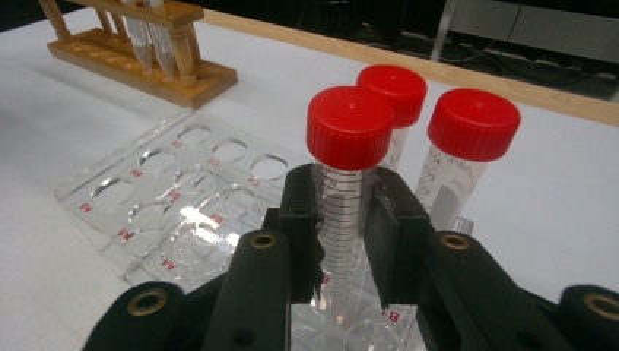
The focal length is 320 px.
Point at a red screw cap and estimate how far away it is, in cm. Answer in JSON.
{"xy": [391, 81], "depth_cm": 7.6}
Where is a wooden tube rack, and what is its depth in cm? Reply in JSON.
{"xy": [97, 48], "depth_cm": 37.3}
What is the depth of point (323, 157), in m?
0.064
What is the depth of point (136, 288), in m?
0.061
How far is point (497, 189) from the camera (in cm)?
23.5
